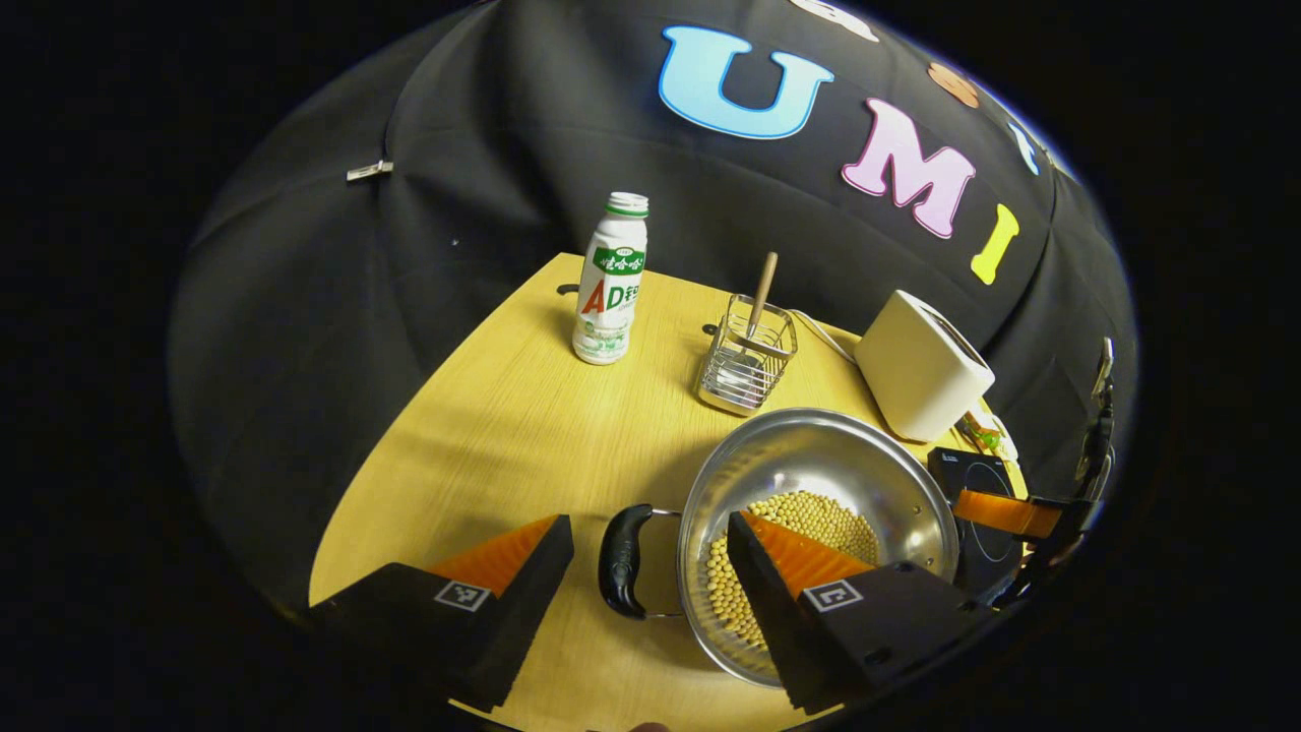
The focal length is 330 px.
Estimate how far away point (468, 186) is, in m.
0.440
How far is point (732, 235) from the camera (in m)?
0.589
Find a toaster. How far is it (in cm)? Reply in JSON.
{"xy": [919, 366], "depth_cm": 34.8}
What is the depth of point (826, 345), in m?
0.544
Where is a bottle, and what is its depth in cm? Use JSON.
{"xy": [610, 280], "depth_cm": 27.6}
